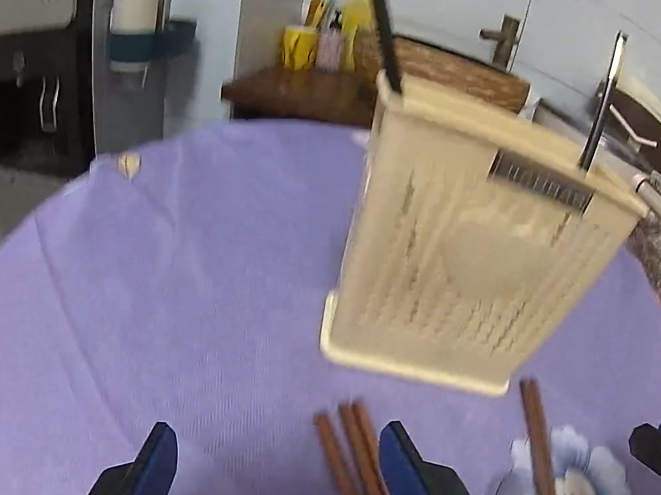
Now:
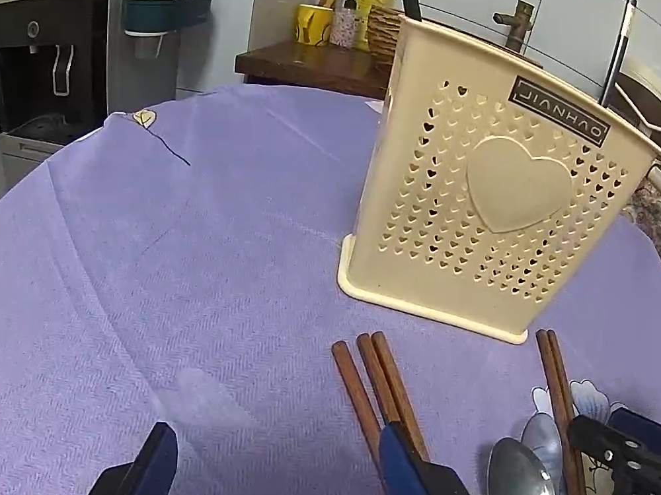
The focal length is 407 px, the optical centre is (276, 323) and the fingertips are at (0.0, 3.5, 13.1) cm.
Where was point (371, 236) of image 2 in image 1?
[352, 304]
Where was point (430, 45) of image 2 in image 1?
[408, 129]
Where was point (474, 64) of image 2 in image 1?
[454, 144]
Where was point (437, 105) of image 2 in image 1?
[415, 185]
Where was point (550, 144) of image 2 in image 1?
[532, 213]
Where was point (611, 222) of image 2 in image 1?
[593, 278]
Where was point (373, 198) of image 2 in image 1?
[352, 272]
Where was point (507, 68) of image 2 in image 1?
[488, 145]
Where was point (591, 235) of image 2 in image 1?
[573, 292]
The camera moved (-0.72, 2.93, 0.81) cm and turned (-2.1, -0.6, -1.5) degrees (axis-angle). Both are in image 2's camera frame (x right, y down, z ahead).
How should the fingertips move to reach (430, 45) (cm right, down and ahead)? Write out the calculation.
In image 1: (408, 129)
Lens distortion: too large to triangulate
Depth by eye ≈ 12.5 cm
Right of the camera ≈ 6.1 cm
Down from the camera ≈ -11.0 cm
From the fingertips = (right, down, depth) − fingertips = (6.1, -11.0, 12.5) − (0.0, 3.5, 13.1) = (6.1, -14.5, -0.6) cm
Between the fingers? no
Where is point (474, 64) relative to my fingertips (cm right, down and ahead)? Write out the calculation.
In image 1: (454, 144)
Lens distortion: too large to triangulate
Depth by eye ≈ 12.4 cm
Right of the camera ≈ 7.9 cm
Down from the camera ≈ -10.4 cm
From the fingertips = (right, down, depth) − fingertips = (7.9, -10.4, 12.4) − (0.0, 3.5, 13.1) = (7.9, -13.9, -0.7) cm
Between the fingers? no
